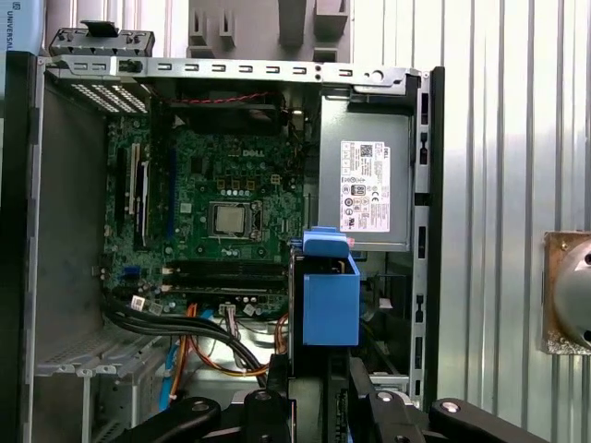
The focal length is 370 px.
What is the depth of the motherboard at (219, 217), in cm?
45.5
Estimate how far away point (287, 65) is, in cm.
29.7
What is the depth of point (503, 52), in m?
0.479
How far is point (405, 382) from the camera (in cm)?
30.4
